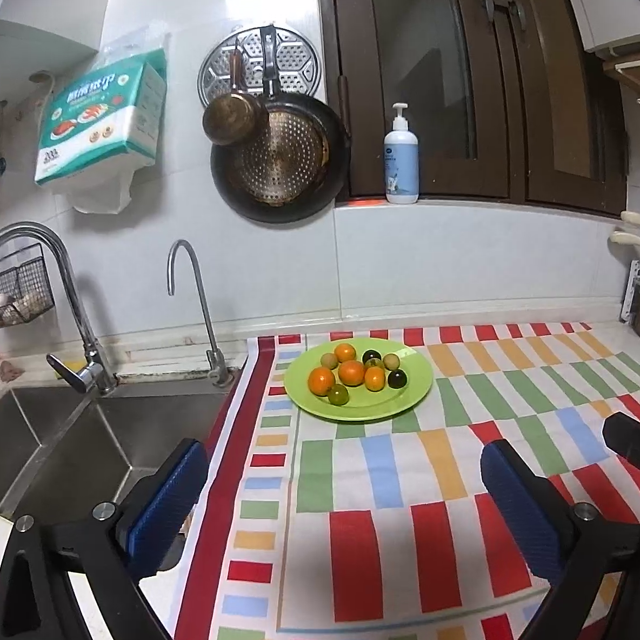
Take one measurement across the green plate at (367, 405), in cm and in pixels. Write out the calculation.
True size ≈ 21.7 cm
Edges: (284, 379), (432, 379)
Size in the image = 432 - 284 = 148 px
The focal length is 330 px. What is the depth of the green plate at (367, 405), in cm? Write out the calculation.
Distance = focal length * true size / size in the image = 330 * 21.7 / 148 = 48.4 cm
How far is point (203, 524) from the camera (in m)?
0.284
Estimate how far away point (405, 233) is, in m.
0.554
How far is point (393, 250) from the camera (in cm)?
56.6
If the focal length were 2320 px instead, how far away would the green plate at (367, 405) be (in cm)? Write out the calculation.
Distance = focal length * true size / size in the image = 2320 * 21.7 / 148 = 340.2 cm
